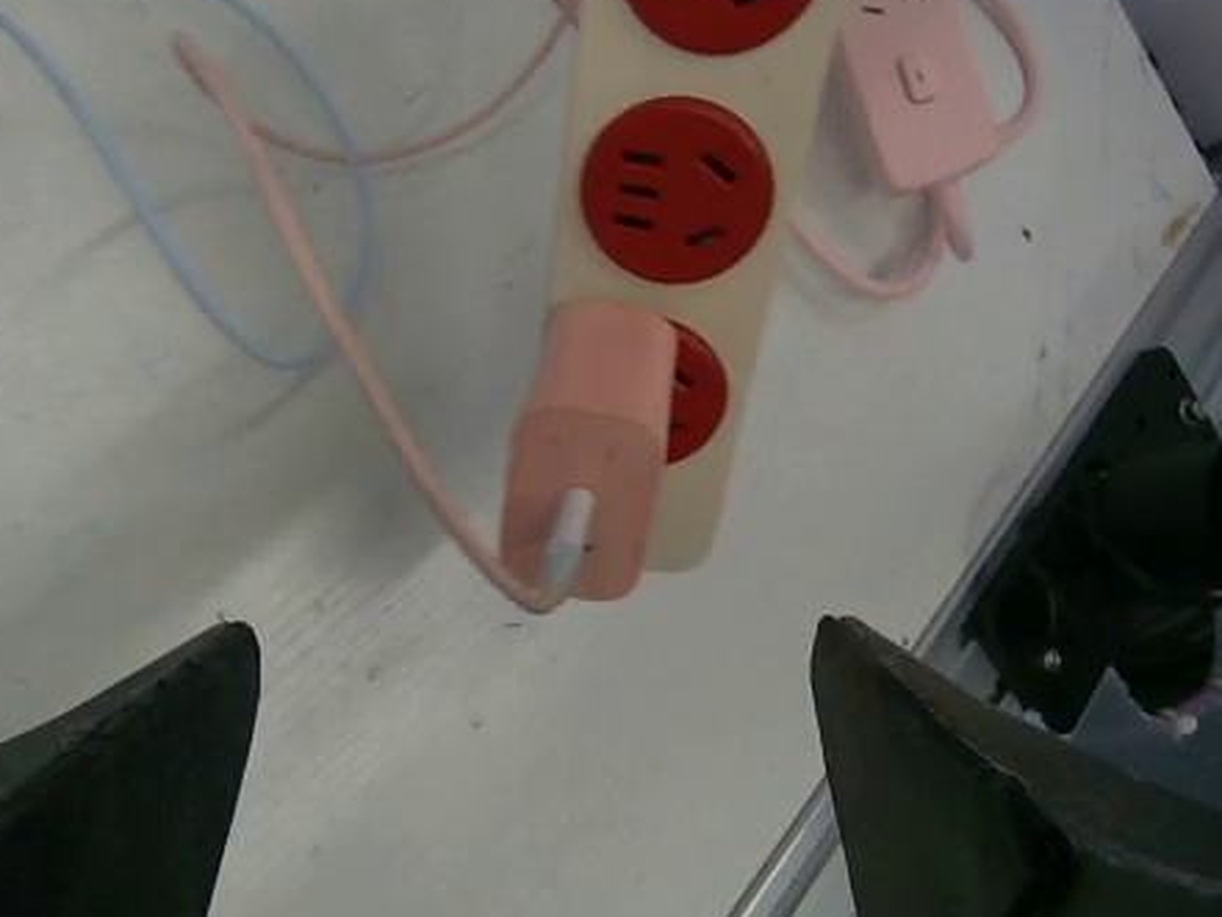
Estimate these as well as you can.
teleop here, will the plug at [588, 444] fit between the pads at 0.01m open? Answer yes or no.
No
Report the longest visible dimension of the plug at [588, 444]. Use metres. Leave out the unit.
0.056
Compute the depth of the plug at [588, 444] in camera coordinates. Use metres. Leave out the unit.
0.193
